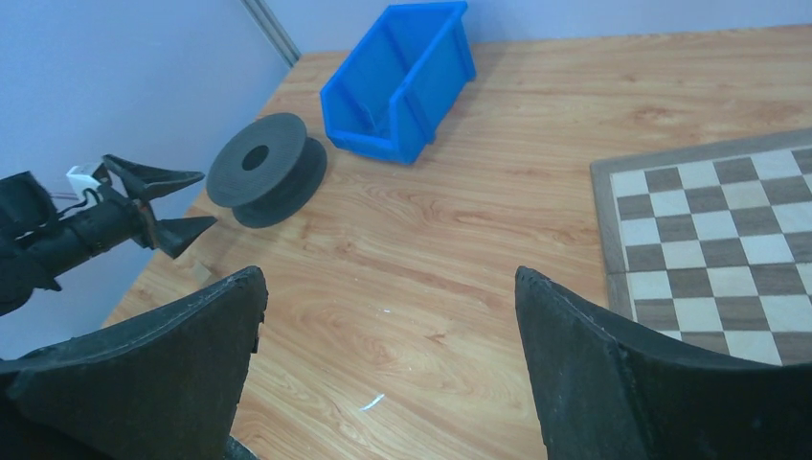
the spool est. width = 6.5 inches
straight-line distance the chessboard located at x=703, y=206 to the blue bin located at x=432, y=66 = 14.8 inches
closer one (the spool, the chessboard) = The chessboard
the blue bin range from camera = 23.0 inches
